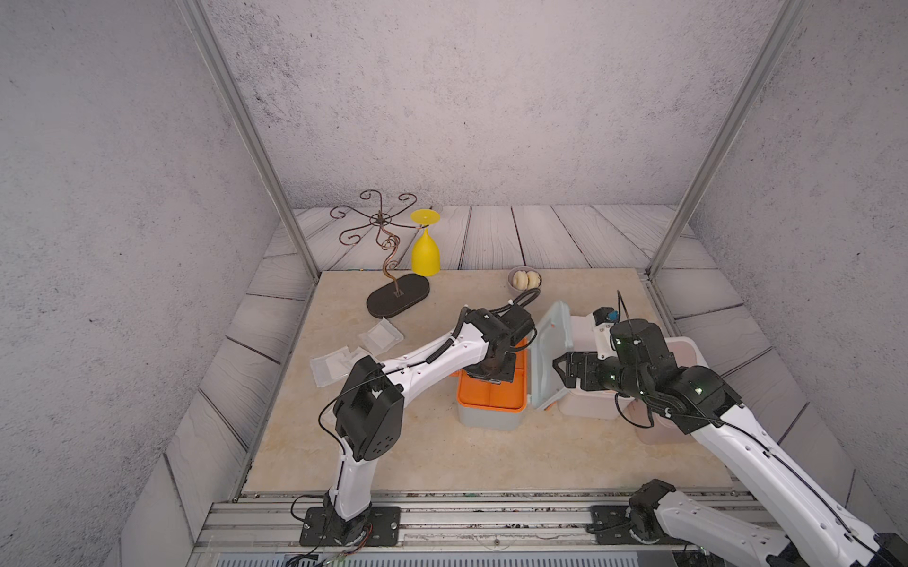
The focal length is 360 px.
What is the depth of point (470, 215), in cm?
110.5
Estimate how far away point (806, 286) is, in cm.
71.2
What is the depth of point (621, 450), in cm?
85.0
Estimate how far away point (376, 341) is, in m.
1.05
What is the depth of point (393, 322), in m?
1.10
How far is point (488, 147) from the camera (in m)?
0.94
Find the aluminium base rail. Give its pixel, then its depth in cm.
(473, 522), 76.2 cm
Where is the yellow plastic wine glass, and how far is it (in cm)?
(425, 250), 96.5 cm
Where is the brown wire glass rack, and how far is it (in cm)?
(386, 297), 115.0 cm
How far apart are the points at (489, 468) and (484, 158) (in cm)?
78.7
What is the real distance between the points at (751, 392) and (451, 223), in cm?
90.3
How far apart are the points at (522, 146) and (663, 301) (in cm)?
71.6
